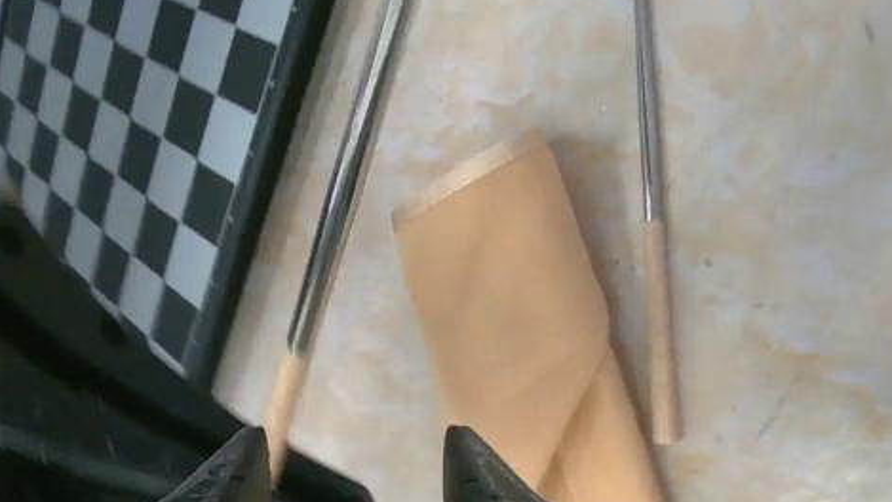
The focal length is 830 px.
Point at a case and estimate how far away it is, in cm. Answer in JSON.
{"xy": [516, 288], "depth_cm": 30.2}
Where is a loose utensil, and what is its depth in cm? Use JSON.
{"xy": [647, 154], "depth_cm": 29.6}
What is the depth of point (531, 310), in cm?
30.0
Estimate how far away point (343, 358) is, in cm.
40.0
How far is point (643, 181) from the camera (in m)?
0.299
